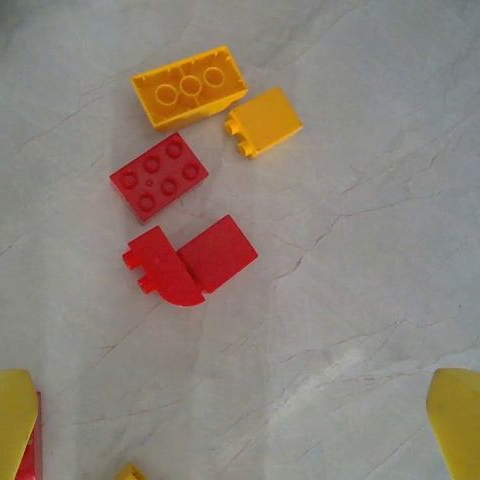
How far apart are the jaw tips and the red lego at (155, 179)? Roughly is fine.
roughly 15 centimetres

